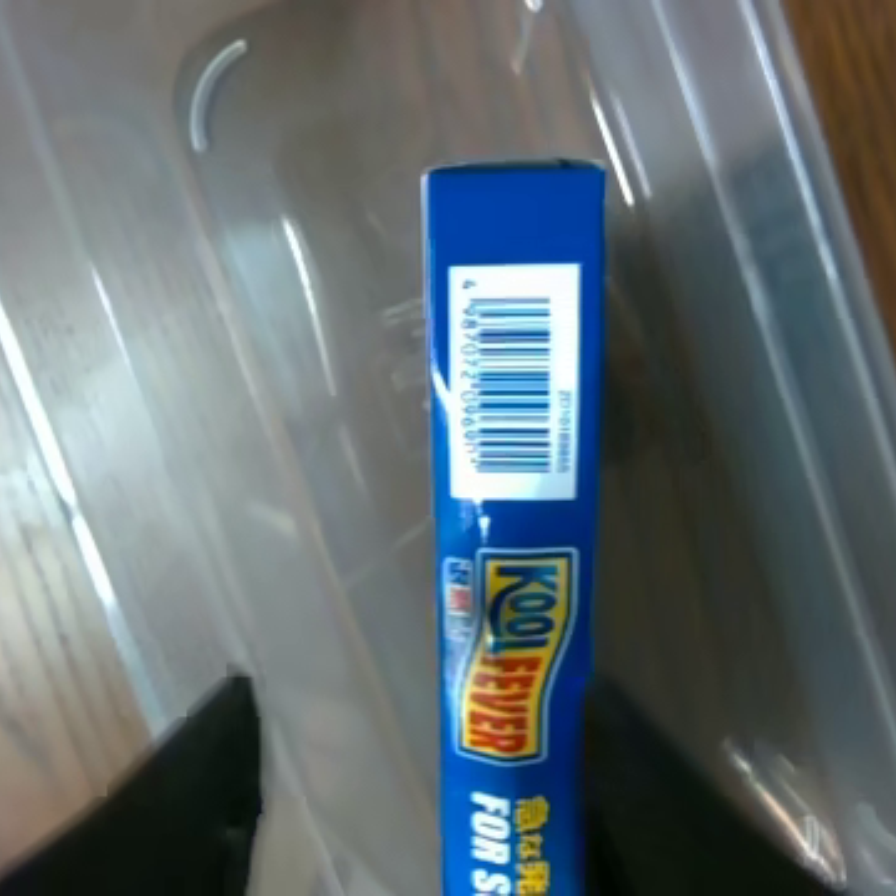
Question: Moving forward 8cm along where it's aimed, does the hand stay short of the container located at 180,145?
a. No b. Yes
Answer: b

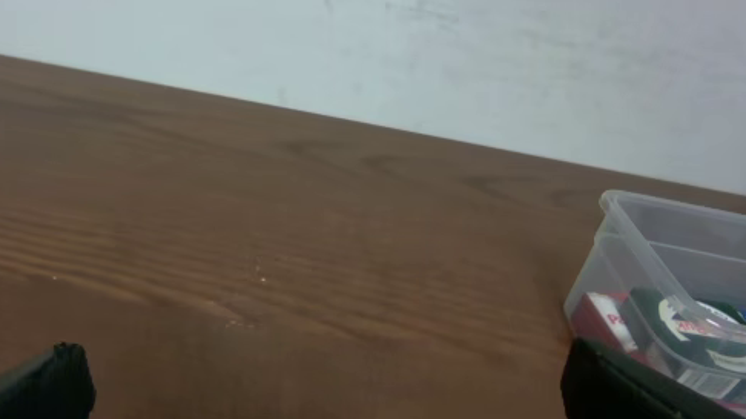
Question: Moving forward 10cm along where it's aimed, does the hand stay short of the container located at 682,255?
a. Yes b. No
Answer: a

